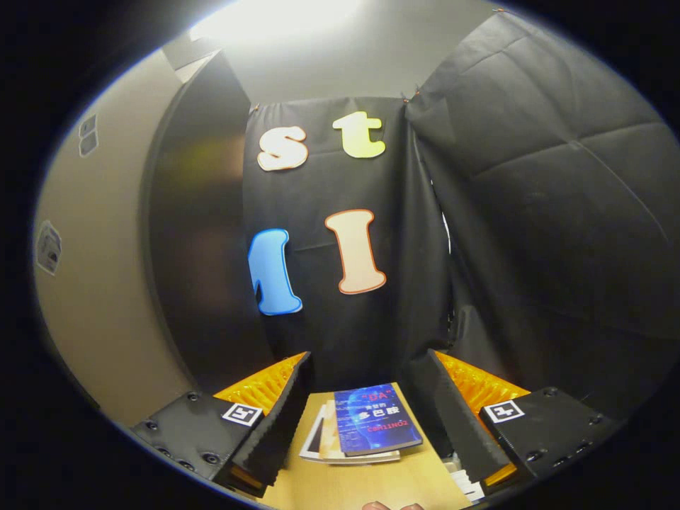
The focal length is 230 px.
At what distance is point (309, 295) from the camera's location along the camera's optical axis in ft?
2.47

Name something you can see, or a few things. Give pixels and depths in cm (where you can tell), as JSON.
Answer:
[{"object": "tabletop", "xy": [353, 485]}, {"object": "blue book", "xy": [375, 419], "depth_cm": 39.6}]

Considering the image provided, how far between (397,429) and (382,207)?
0.77 meters

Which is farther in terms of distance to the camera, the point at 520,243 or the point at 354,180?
the point at 354,180

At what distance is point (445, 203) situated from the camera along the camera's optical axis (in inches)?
26.21

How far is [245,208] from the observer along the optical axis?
72.3cm

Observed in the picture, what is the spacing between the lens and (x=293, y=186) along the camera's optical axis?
0.76m

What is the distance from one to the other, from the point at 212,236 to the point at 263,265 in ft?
1.11

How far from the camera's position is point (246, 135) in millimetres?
737

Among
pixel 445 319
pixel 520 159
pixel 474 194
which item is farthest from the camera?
pixel 445 319

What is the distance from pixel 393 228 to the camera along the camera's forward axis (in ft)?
2.62

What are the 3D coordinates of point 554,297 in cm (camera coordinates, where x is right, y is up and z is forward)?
(42.3, -9.5, 29.2)

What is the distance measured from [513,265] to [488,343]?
13.10 inches

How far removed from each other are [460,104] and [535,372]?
0.85m

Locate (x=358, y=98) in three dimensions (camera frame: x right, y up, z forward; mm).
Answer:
(55, 818, 812)

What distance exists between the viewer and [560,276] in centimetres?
27.4

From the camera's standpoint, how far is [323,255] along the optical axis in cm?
76.2

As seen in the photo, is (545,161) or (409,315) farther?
(409,315)
